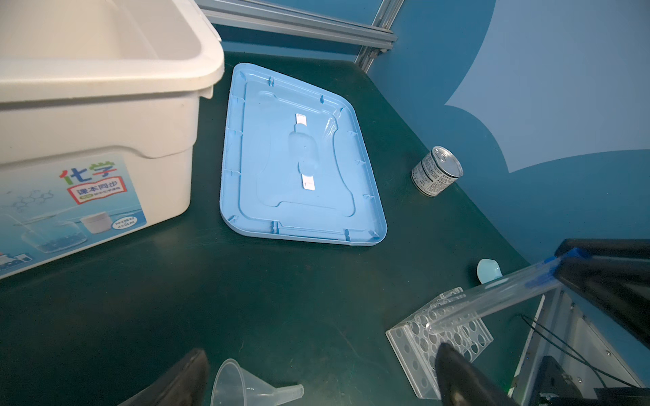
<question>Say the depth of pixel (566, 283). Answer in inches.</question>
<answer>5.9 in.</answer>
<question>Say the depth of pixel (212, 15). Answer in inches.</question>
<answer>13.4 in.</answer>
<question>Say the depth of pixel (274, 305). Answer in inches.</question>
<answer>9.9 in.</answer>
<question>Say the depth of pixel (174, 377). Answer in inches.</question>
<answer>2.9 in.</answer>
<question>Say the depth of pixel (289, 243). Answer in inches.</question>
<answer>11.6 in.</answer>
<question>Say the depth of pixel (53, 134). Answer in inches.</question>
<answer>4.4 in.</answer>
